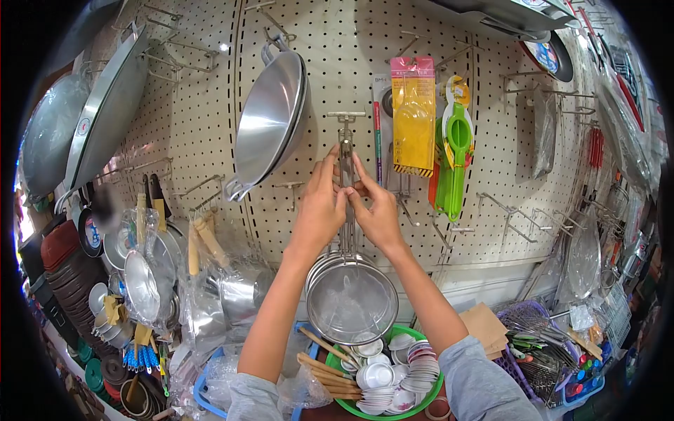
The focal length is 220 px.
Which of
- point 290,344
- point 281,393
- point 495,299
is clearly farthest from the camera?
point 495,299

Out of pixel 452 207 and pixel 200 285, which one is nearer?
pixel 452 207

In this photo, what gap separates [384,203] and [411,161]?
0.077m

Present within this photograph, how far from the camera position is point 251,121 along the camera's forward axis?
0.364 meters

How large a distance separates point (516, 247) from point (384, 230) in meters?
0.523

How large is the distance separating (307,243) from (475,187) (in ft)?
1.363

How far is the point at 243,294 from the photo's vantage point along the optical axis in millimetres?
408

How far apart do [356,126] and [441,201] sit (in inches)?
8.61

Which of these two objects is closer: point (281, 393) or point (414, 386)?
point (281, 393)

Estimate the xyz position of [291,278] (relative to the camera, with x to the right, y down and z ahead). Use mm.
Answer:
(-72, 89, 273)

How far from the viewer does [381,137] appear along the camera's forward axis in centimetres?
39.9

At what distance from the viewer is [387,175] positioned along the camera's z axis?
0.439 metres

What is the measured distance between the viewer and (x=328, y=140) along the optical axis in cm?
42.1

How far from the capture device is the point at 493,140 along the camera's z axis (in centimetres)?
39.7

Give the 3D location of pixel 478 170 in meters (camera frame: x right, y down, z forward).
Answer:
(0.311, -0.097, 0.433)

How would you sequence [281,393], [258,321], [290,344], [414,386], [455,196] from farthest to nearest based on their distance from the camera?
[290,344]
[414,386]
[281,393]
[455,196]
[258,321]

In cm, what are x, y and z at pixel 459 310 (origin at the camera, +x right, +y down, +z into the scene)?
(44.9, 38.7, 70.0)

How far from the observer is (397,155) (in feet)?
1.057

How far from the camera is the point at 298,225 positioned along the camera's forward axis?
0.977ft

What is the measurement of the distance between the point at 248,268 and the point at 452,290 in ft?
2.094

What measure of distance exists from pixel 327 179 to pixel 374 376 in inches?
19.64

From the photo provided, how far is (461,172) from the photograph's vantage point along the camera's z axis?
30.9 cm

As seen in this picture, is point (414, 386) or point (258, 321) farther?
point (414, 386)
